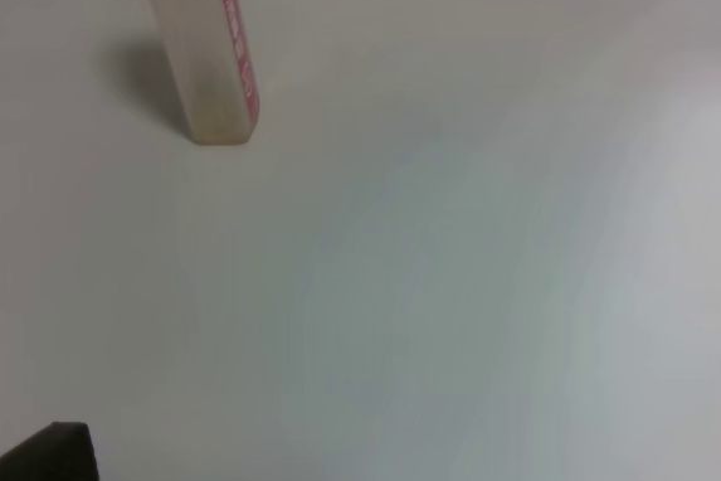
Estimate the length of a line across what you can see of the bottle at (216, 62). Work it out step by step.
Real size ≈ 4.9 cm
Opposite edges: (173, 72), (249, 55)
Apparent size = √((249 − 173)² + (72 − 55)²) = 78 px
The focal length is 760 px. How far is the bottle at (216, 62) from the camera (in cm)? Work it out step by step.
Depth = focal length × real size / apparent size = 760 × 4.9 / 78 = 47.7 cm
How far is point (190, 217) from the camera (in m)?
0.456
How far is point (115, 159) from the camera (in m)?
0.487
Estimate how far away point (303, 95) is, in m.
0.528
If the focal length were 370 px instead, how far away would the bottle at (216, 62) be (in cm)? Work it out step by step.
Depth = focal length × real size / apparent size = 370 × 4.9 / 78 = 23.2 cm
